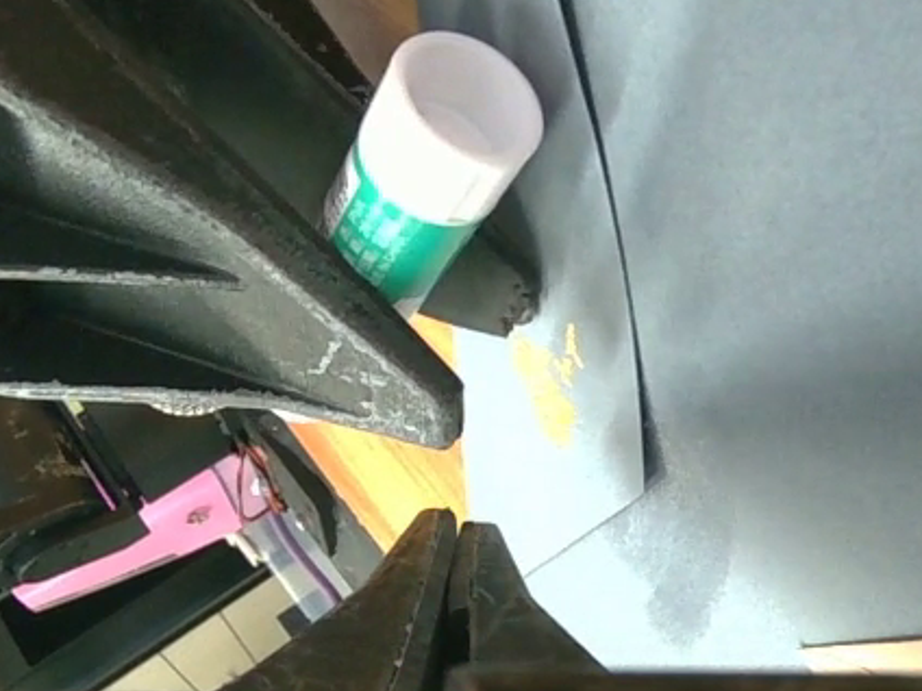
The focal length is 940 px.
What gripper opening do I need for the glue stick? (in mm) 18
Where along the depth axis is the glue stick, counting from the camera? (in mm) 105
Before I go further, how long is the glue stick? (in mm) 32
